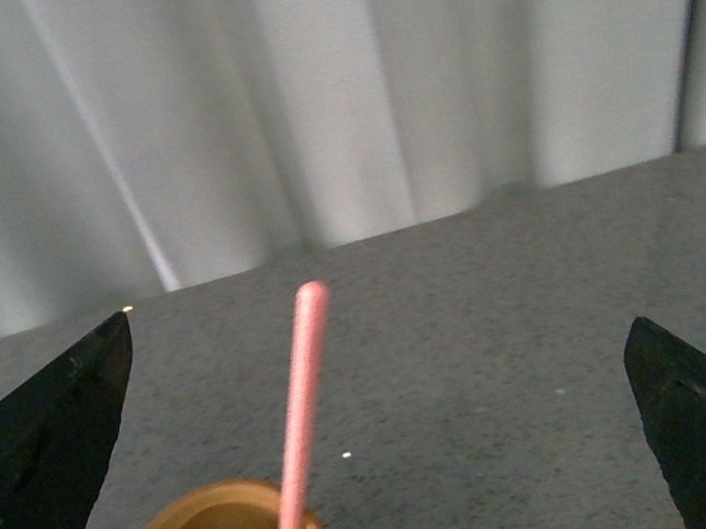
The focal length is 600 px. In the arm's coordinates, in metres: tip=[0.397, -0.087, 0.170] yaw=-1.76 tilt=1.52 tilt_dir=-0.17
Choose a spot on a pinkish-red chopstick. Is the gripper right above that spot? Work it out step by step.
Pinkish-red chopstick: pixel (301, 407)
Where the gripper would land: below the image
Error right in the image ~ -0.030 m
Error up in the image ~ 0.038 m
Image right, in the arm's axes = (cos(yaw), sin(yaw)) = (cos(-1.76), sin(-1.76)) = (-0.188, -0.982)
Image up, in the arm's axes = (-sin(yaw), cos(yaw)) = (0.982, -0.188)
Move = error right * image right + error up * image up = -0.030 * (-0.188, -0.982) + 0.038 * (0.982, -0.188) = (0.043, 0.022) m
Goal = tip + move = (0.397, -0.087) + (0.043, 0.022) = (0.440, -0.065) m
Length of the move = sqrt(0.043**2 + 0.022**2) = 0.048 m
Lined up (within 0.02 m)? 0.048 >= 0.02, so no
